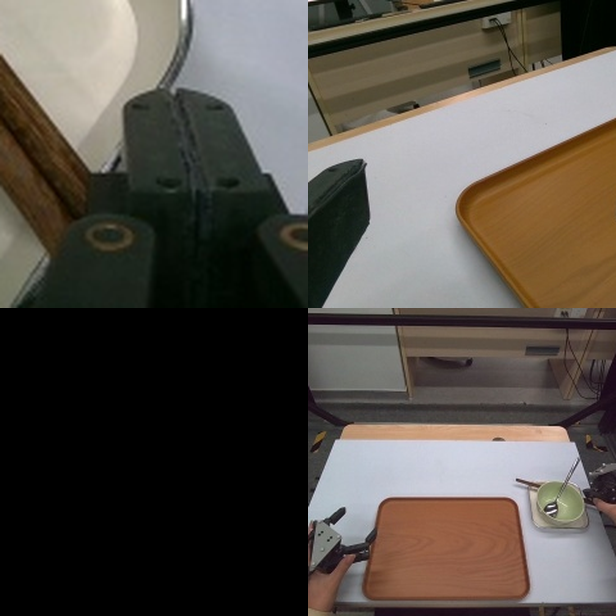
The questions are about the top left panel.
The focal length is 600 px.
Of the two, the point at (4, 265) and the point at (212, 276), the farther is the point at (4, 265).
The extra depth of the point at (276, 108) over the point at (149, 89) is 3 centimeters.
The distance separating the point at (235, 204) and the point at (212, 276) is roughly 1 centimeter.
